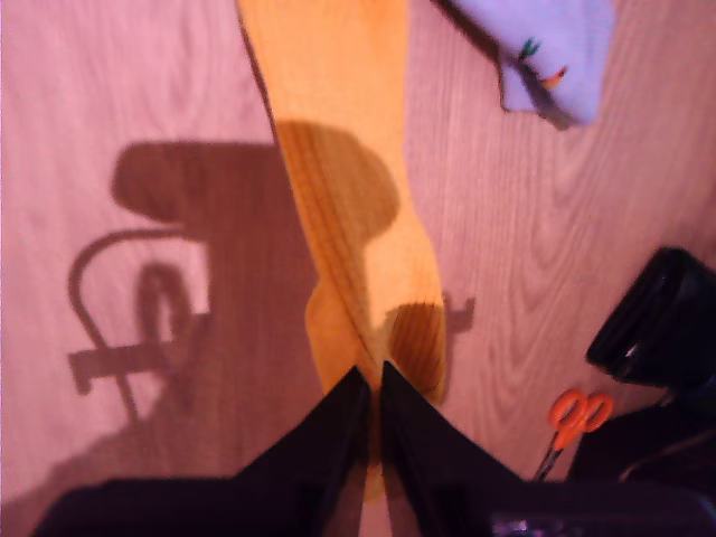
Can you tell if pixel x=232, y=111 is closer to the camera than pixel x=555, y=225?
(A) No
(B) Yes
B
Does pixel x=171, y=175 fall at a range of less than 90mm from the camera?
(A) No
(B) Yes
A
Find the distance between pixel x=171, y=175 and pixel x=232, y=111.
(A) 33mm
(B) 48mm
A
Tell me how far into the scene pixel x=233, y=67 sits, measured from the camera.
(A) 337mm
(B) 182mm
B
